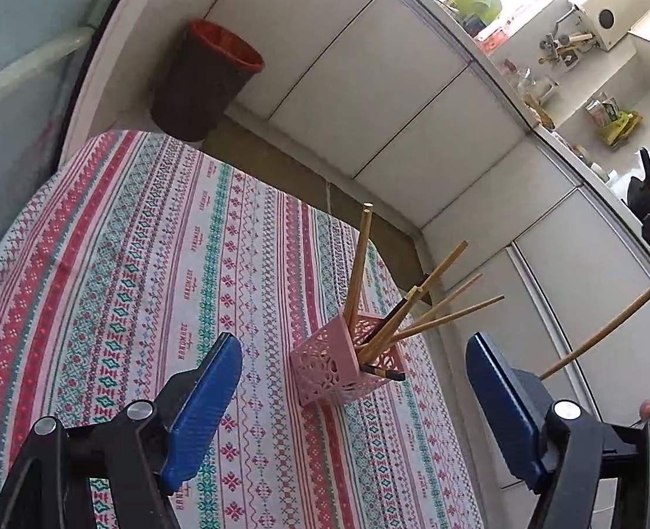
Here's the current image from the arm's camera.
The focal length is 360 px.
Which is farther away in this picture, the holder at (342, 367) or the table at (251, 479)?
holder
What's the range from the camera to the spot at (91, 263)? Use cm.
30.4
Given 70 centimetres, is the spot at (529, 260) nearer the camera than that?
no
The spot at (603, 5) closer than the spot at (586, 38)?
yes
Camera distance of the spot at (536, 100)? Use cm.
142.7
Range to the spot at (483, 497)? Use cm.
78.7
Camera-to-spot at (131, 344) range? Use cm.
28.9
